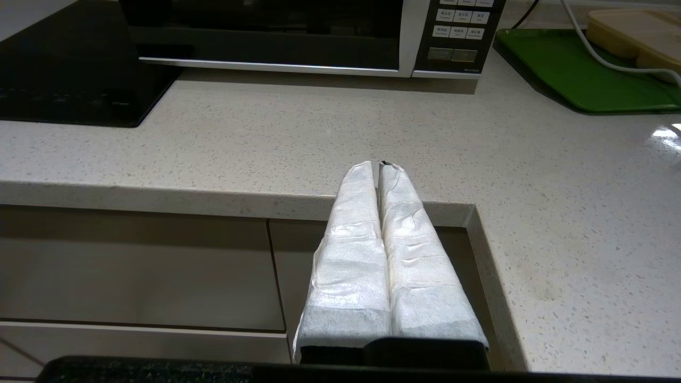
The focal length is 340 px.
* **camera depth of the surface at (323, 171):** 36.6 cm
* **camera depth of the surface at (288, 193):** 34.1 cm
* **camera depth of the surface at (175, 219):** 39.6 cm
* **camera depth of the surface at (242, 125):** 41.6 cm
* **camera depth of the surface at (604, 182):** 37.0 cm
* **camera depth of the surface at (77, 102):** 44.0 cm
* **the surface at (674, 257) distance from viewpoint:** 30.6 cm
